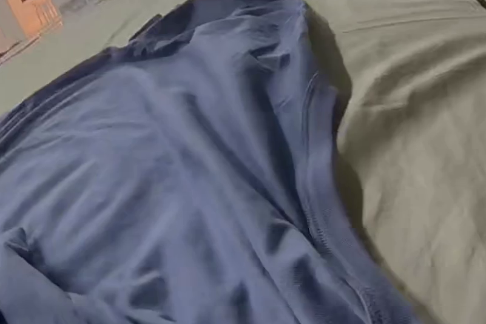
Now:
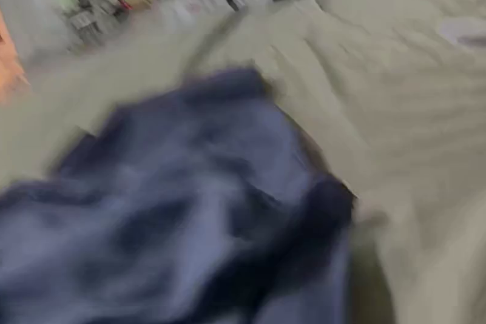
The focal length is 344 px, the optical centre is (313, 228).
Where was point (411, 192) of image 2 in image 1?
[378, 35]
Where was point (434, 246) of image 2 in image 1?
[384, 54]
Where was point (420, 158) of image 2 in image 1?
[389, 22]
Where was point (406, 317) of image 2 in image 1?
[359, 77]
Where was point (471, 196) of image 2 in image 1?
[417, 37]
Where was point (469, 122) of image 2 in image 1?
[432, 8]
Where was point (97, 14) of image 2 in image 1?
out of view
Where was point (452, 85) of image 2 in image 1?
out of view
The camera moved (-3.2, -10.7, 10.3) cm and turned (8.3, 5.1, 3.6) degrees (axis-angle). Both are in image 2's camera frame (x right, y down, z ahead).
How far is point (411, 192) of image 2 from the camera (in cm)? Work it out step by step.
Match in image 1: (378, 35)
Lens distortion: too large to triangulate
Depth by eye ≈ 18.2 cm
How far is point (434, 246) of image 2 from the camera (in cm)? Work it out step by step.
Match in image 1: (384, 54)
Lens distortion: too large to triangulate
Depth by eye ≈ 15.5 cm
